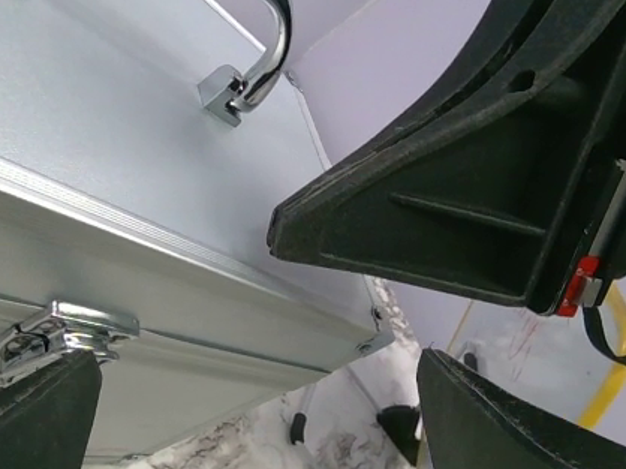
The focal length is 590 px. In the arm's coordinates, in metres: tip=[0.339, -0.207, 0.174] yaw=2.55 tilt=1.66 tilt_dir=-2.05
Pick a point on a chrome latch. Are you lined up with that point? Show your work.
Chrome latch: pixel (66, 327)
Going straight down, the gripper lands at: (235, 375)
Offset right in the image ~ -0.034 m
Offset up in the image ~ 0.011 m
Image right, in the arm's axes = (cos(yaw), sin(yaw)) = (cos(2.55), sin(2.55)) = (-0.830, 0.558)
Image up, in the arm's axes = (-sin(yaw), cos(yaw)) = (-0.558, -0.830)
Move = offset right * image right + offset up * image up = -0.034 * (-0.830, 0.558) + 0.011 * (-0.558, -0.830) = (0.022, -0.028) m
Goal = tip + move = (0.339, -0.207) + (0.022, -0.028) = (0.361, -0.235) m
Length of the move = sqrt(0.022**2 + (-0.028)**2) = 0.036 m
Lined up (within 0.02 m)? 0.036 >= 0.02, so no
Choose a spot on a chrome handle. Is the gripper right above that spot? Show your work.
Chrome handle: pixel (229, 93)
Going straight down, the gripper lands at: (235, 375)
Offset right in the image ~ -0.028 m
Offset up in the image ~ 0.103 m
Image right, in the arm's axes = (cos(yaw), sin(yaw)) = (cos(2.55), sin(2.55)) = (-0.830, 0.558)
Image up, in the arm's axes = (-sin(yaw), cos(yaw)) = (-0.558, -0.830)
Move = offset right * image right + offset up * image up = -0.028 * (-0.830, 0.558) + 0.103 * (-0.558, -0.830) = (-0.034, -0.101) m
Goal = tip + move = (0.339, -0.207) + (-0.034, -0.101) = (0.305, -0.308) m
Length of the move = sqrt((-0.034)**2 + (-0.101)**2) = 0.107 m
Lined up (within 0.02 m)? 0.107 >= 0.02, so no
